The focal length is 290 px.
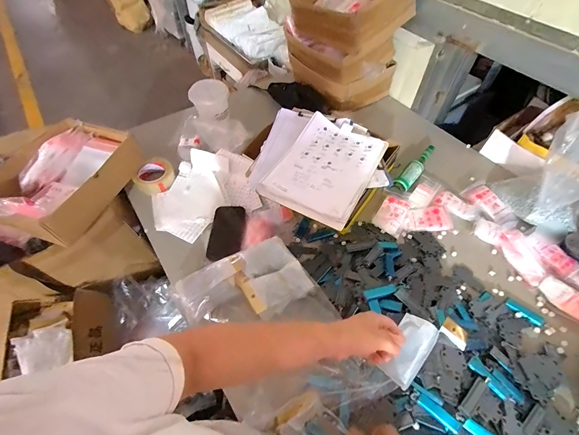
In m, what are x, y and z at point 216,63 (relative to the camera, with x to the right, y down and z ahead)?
(-0.381, -0.806, 1.512)

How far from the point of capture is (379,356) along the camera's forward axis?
46.8 cm

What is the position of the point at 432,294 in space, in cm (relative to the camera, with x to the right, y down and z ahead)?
(31.0, 16.6, 62.8)

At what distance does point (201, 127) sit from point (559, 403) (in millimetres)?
1010

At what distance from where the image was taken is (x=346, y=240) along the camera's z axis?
73.9 centimetres

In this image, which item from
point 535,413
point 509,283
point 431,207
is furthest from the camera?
point 431,207

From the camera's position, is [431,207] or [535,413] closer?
[535,413]

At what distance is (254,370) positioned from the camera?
1.270 feet

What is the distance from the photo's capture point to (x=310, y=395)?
1.757ft

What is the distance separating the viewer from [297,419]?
51.4 centimetres

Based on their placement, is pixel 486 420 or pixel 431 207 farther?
pixel 431 207

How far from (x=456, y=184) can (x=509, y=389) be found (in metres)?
0.53

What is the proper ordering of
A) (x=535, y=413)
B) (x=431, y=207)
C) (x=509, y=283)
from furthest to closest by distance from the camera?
(x=431, y=207)
(x=509, y=283)
(x=535, y=413)

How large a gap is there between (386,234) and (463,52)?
2.028ft

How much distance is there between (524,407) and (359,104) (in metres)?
0.94

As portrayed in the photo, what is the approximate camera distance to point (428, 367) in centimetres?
50.6

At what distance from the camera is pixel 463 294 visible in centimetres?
65.9

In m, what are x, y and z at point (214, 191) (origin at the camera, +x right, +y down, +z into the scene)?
(-0.209, -0.074, 0.811)

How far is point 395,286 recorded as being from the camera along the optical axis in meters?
0.60

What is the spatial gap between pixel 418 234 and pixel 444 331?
0.29 meters

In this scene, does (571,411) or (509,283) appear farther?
(509,283)

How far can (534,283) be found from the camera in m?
0.68

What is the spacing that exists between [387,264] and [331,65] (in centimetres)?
65.6
